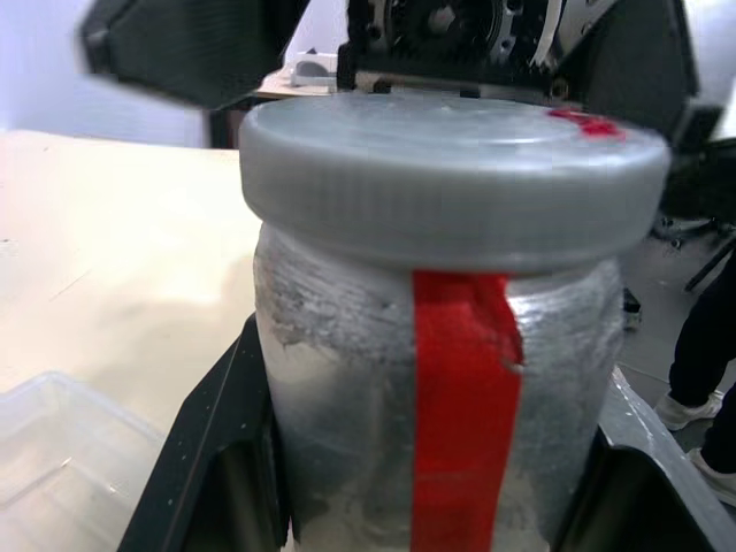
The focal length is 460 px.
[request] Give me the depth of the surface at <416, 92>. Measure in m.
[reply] 0.123 m
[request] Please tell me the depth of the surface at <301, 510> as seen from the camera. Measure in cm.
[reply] 6.5 cm
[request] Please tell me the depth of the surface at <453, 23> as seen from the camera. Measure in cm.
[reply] 11.3 cm
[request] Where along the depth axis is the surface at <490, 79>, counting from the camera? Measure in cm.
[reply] 11.5 cm
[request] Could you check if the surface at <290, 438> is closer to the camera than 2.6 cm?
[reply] Nope
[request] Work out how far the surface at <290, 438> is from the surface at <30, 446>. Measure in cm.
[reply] 22.7 cm
